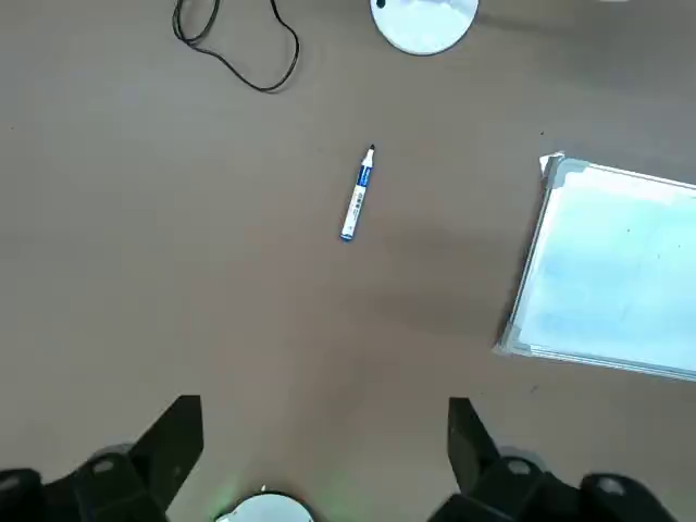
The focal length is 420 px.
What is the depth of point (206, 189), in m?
0.585
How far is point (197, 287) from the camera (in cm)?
61.4
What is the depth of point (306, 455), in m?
0.682
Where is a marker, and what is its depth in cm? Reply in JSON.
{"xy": [365, 168], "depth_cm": 57.8}
